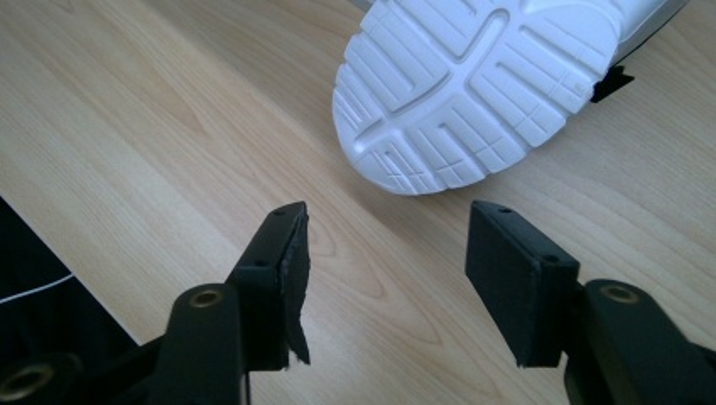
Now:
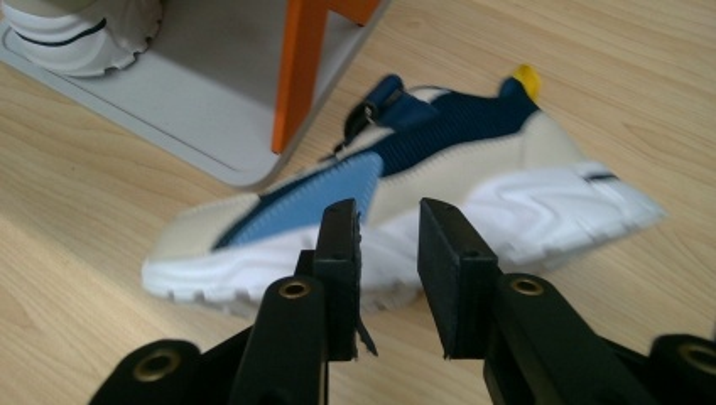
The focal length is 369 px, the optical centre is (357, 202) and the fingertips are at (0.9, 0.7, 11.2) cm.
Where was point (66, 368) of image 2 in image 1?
[230, 169]
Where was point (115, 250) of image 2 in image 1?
[276, 74]
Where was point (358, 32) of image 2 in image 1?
out of view
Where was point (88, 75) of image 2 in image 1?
out of view
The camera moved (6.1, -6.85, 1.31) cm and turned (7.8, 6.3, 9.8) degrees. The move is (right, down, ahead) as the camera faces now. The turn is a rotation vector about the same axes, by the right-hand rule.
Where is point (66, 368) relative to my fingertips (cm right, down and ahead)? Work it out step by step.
Same point in image 1: (230, 169)
Lens distortion: small
Corrected for the turn = (230, 169) rotated by (-7.8, -6.3, -9.8) degrees = (183, 246)
Parallax in y = 246 − 368 = -122 px
Pixels from centre = 246 − 202 = 44 px
Depth = (focal length × move down − pixels from centre × move ahead) / parallax = (369 × (-6.85) − 44 × 1.31) / (-122) = (-2527.65 − 57.64) / (-122) = -2585.29 / (-122) = 21.2 cm
Right of the camera ≈ -16.9 cm
Down from the camera ≈ 9.7 cm
Offset = (right, down, depth) − fingertips = (-16.9, 9.7, 21.2) − (0.9, 0.7, 11.2) = (-17.8, 9.0, 10.0) cm
If I closed now, would that point be between the fingertips? no
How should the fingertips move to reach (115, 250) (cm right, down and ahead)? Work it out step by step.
Same point in image 1: (276, 74)
Lens distortion: small
Corrected for the turn = (276, 74) rotated by (-7.8, -6.3, -9.8) degrees = (219, 143)
Parallax in y = 143 − 250 = -107 px
Pixels from centre = 143 − 202 = -59 px
Depth = (focal length × move down − pixels from centre × move ahead) / parallax = (369 × (-6.85) − (-59) × 1.31) / (-107) = (-2527.65 − (-77.29)) / (-107) = -2450.36 / (-107) = 22.9 cm
Right of the camera ≈ -15.2 cm
Down from the camera ≈ 3.0 cm
Offset = (right, down, depth) − fingertips = (-15.2, 3.0, 22.9) − (0.9, 0.7, 11.2) = (-16.1, 2.3, 11.7) cm
If I closed now, would that point be between the fingertips? no
